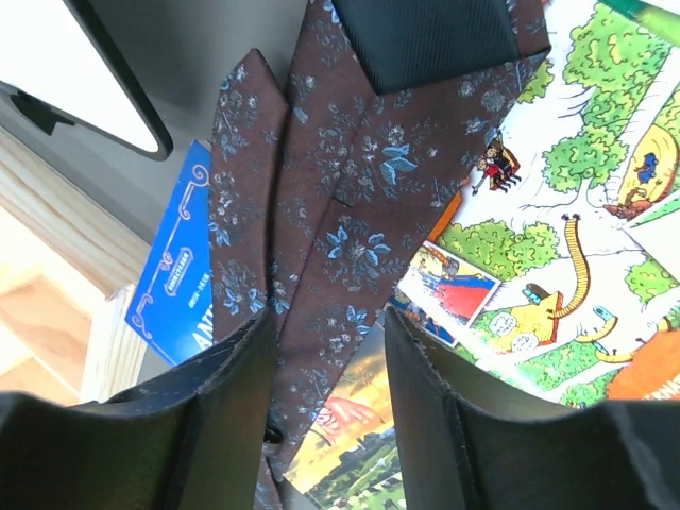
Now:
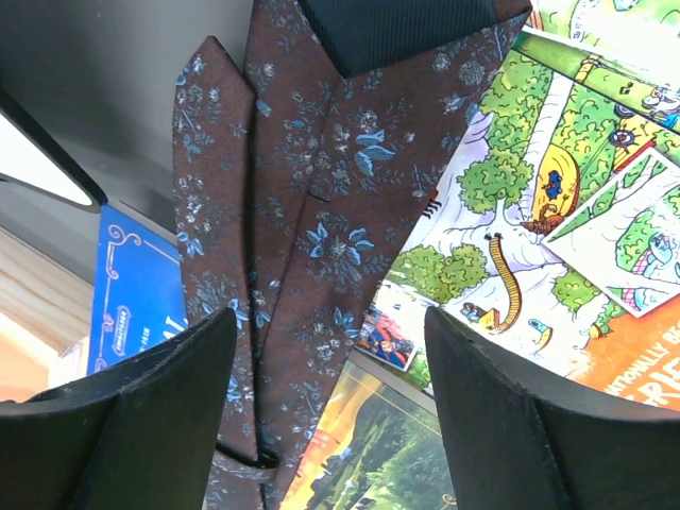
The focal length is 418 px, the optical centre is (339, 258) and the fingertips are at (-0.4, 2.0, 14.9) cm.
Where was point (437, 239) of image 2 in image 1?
[510, 215]
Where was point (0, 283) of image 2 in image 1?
[55, 224]
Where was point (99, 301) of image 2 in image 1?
[162, 238]
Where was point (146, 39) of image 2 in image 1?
out of view
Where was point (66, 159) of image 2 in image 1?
[144, 100]
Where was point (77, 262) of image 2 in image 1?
[128, 213]
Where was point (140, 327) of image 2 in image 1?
[200, 273]
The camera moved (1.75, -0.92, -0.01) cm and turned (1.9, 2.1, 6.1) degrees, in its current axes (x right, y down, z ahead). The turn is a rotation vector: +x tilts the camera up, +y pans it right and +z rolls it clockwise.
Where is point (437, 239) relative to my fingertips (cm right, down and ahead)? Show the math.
In image 1: (510, 215)
Lens distortion: small
Corrected for the turn = (510, 215) rotated by (-1.9, -2.1, -6.1) degrees = (487, 213)
Shift in x = 487 - 437 = 50 px
Pixels from centre = 487 - 339 = 148 px
Depth = (focal length * move right - pixels from centre * move ahead) / shift = (418 * 1.75 - 148 * (-0.01)) / 50 = (731.5 - (-1.48)) / 50 = 732.98 / 50 = 14.7 cm
Right of the camera = (x - centre x) * depth / focal length = (437 - 339) * 14.7 / 418 = 3.4 cm
Down from the camera = (y - centre y) * depth / focal length = (239 - 258) * 14.7 / 418 = -0.7 cm
From the fingertips = (right, down, depth) - fingertips = (3.4, -0.7, 14.7) - (-0.4, 2.0, 14.9) = (3.8, -2.7, -0.2) cm
Would closing now pinch that exact spot? no
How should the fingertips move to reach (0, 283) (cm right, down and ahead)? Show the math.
In image 1: (55, 224)
Lens distortion: small
Corrected for the turn = (55, 224) rotated by (-1.9, -2.1, -6.1) degrees = (31, 269)
Shift in x = 31 - 0 = 31 px
Pixels from centre = 31 - 339 = -308 px
Depth = (focal length * move right - pixels from centre * move ahead) / shift = (418 * 1.75 - (-308) * (-0.01)) / 31 = (731.5 - 3.08) / 31 = 728.42 / 31 = 23.5 cm
Right of the camera ~ -19.4 cm
Down from the camera ~ 1.4 cm
From the fingertips = (right, down, depth) - fingertips = (-19.4, 1.4, 23.5) - (-0.4, 2.0, 14.9) = (-19.0, -0.6, 8.6) cm
Would closing now pinch that exact spot? no
